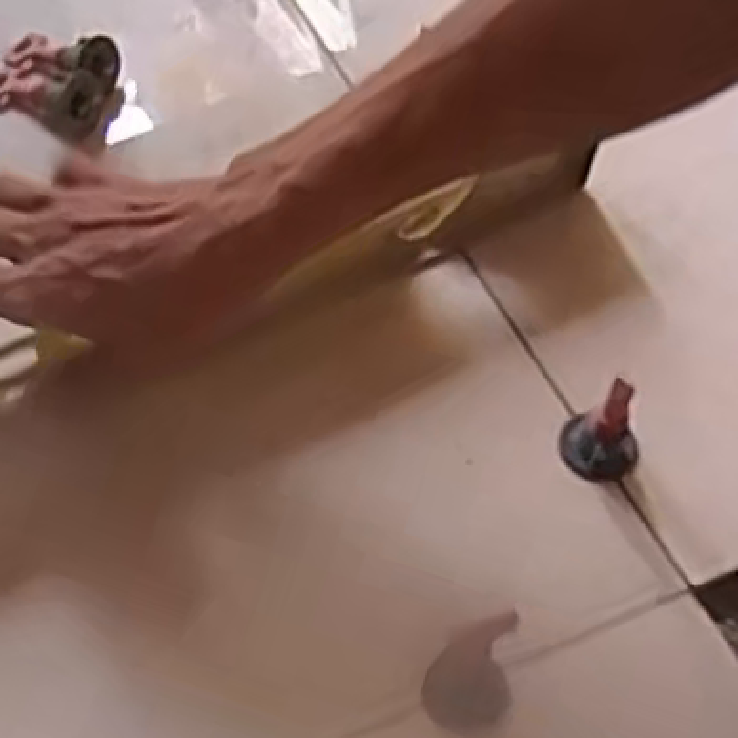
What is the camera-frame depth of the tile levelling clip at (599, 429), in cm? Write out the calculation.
Edges: (615, 377), (615, 483)
Physical size across the view: about 4.5 cm
Size in pixels = 483 - 377 = 106 px
Focal length: about 1150 px
Depth = focal length * physical size / size in pixels = 1150 * 4.5 / 106 = 48.8 cm
